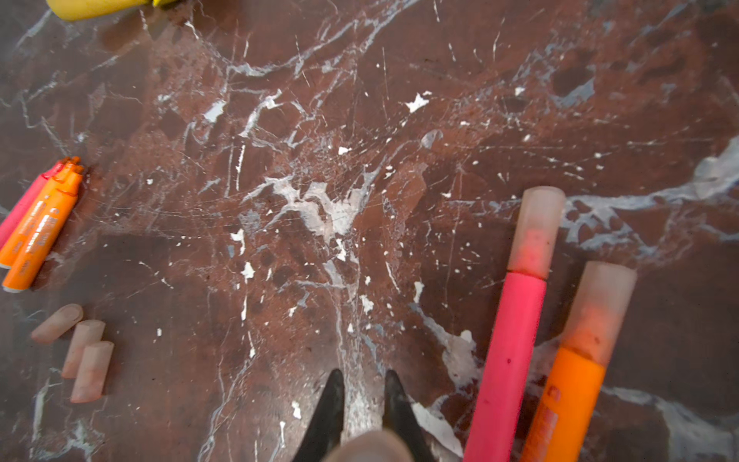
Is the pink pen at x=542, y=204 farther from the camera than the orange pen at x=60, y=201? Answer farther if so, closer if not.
Closer.
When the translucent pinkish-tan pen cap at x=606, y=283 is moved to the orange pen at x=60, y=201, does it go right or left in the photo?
Left.
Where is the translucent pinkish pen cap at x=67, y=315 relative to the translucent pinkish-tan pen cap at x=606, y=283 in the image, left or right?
Left.
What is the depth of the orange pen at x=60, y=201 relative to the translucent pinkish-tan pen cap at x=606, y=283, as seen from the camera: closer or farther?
Farther.
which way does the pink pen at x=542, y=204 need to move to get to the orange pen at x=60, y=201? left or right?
Left.
